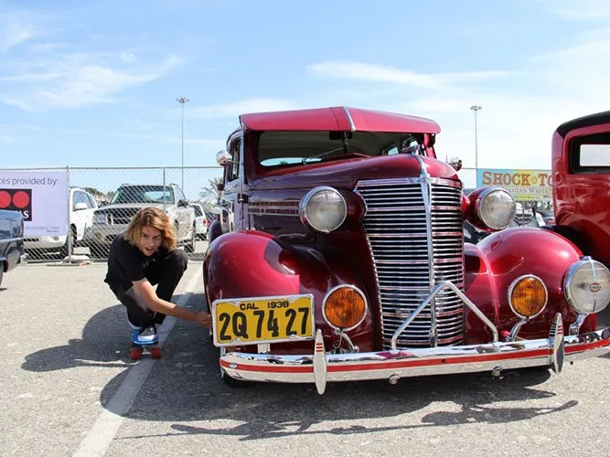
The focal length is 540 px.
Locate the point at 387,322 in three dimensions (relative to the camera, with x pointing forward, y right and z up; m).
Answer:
(3.14, 0.48, -0.54)

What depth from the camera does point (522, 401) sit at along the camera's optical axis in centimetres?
317

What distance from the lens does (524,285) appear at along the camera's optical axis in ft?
10.8

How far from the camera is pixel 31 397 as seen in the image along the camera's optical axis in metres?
3.30

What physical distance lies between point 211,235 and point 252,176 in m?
1.92

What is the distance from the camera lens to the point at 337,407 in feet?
10.1

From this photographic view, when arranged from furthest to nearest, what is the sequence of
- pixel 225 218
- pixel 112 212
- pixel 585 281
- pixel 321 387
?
pixel 112 212 > pixel 225 218 > pixel 585 281 > pixel 321 387

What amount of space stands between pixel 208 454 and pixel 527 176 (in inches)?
530

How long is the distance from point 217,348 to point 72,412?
150 cm

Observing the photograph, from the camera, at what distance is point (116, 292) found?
4.15 meters

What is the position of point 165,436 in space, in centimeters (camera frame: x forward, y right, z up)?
(272, -71, -105)

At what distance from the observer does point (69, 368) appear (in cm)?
388

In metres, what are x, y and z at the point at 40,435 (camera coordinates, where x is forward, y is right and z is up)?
(2.74, -1.34, -1.05)

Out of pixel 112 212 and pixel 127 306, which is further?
pixel 112 212

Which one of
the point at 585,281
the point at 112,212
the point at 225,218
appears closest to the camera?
the point at 585,281

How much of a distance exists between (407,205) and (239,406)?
1.52 meters

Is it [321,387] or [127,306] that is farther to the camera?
[127,306]

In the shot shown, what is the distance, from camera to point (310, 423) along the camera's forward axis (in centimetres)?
287

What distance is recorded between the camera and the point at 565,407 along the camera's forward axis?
310 centimetres

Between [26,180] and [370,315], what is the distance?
9.42 metres

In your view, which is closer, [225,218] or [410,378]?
[410,378]

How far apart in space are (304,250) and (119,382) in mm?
1528

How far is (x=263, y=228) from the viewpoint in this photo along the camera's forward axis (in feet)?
13.8
